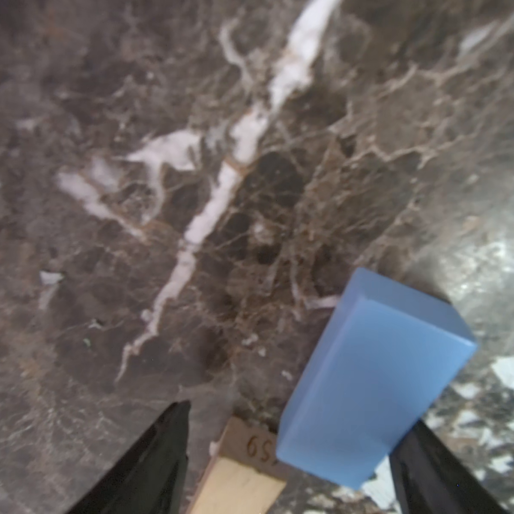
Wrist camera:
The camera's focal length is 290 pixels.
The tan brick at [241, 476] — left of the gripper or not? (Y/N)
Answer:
Y
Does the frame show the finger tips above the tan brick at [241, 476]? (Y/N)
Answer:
Y.
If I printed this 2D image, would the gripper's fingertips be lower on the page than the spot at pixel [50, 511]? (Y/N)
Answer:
N.
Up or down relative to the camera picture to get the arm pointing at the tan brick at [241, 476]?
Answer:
Needs to go down.
